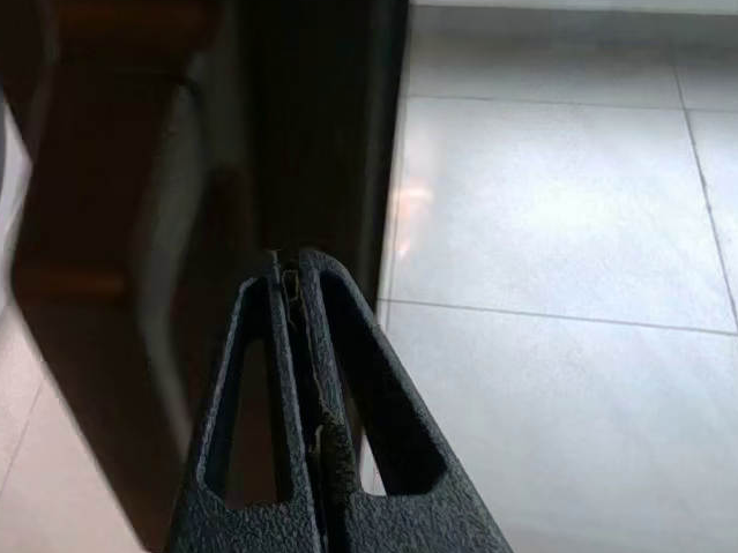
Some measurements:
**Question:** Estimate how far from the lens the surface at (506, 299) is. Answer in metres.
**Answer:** Approx. 1.37m.

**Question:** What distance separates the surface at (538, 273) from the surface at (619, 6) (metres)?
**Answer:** Approx. 0.72m.

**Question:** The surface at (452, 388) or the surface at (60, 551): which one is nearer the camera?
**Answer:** The surface at (60, 551).

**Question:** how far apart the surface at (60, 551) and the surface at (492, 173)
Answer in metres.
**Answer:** Approx. 1.06m.

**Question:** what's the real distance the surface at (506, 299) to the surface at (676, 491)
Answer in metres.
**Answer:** Approx. 0.40m.

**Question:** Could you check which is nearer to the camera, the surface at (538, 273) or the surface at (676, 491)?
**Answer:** The surface at (676, 491).

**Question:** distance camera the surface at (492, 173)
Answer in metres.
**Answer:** Approx. 1.54m.

